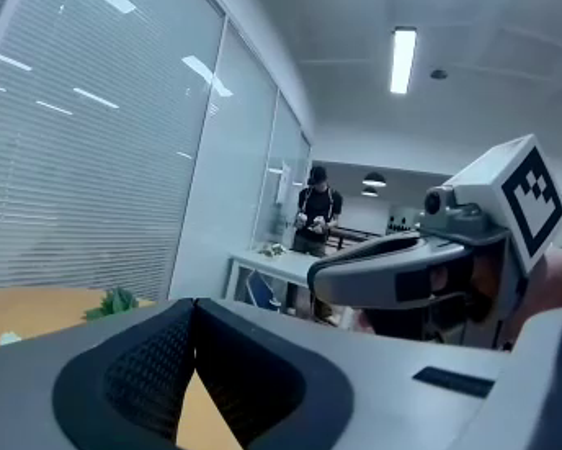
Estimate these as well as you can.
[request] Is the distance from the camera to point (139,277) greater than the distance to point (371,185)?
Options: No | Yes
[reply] No
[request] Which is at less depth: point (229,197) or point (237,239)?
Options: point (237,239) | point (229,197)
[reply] point (229,197)
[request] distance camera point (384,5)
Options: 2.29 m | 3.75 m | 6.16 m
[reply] 2.29 m
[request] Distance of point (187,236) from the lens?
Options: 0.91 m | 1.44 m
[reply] 1.44 m
